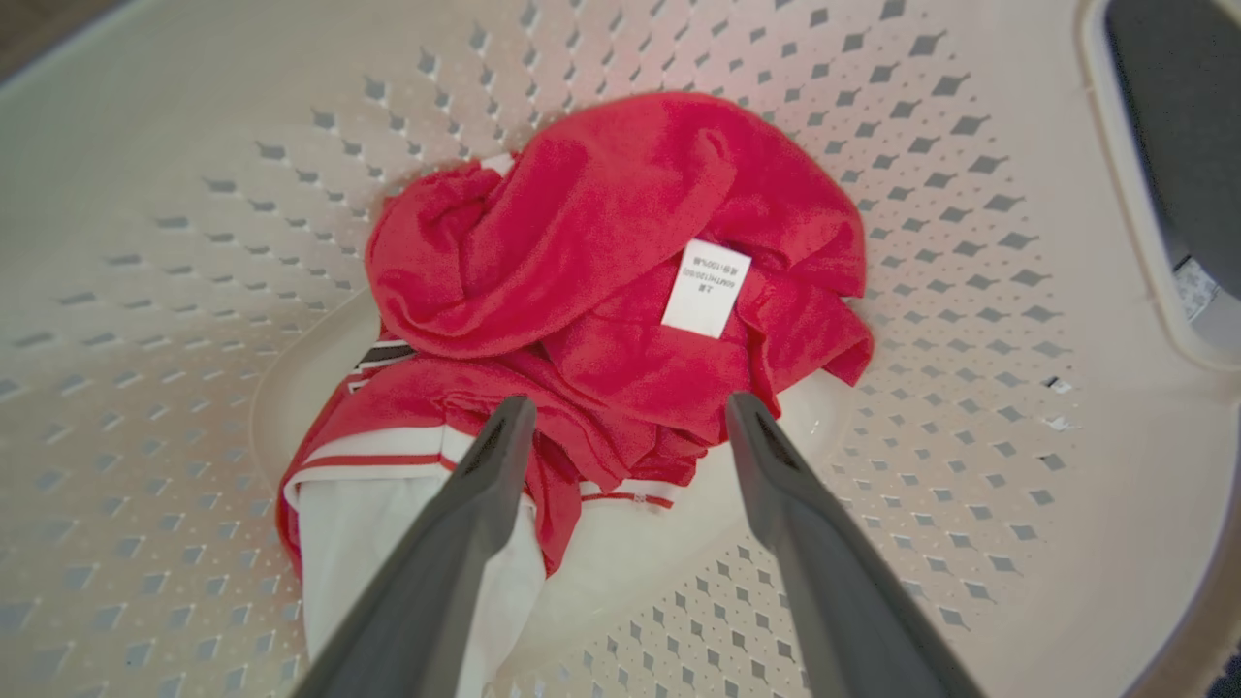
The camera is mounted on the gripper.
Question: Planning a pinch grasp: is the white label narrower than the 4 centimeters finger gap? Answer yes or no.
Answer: Yes

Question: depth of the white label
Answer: 17.5 centimeters

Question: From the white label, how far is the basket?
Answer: 8.5 centimeters

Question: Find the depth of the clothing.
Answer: 15.8 centimeters

